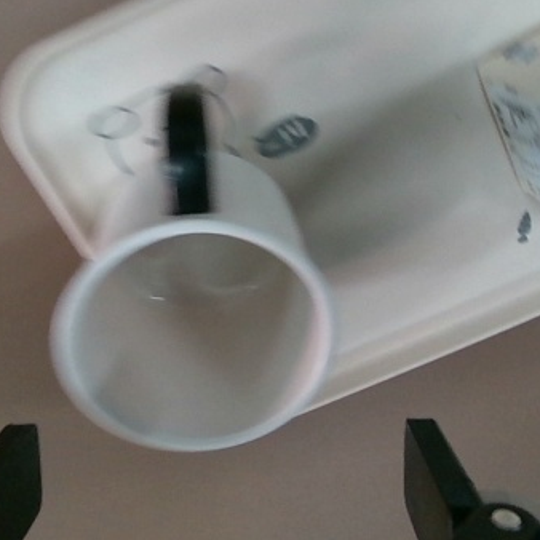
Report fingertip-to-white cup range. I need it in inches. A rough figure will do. 5
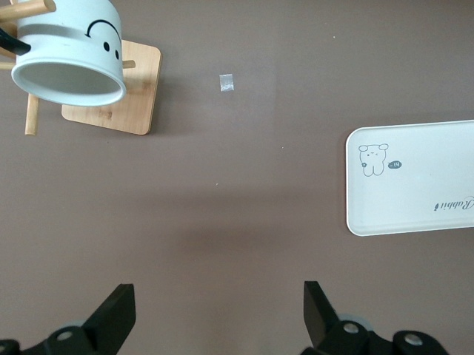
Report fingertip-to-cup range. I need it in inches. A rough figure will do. 9
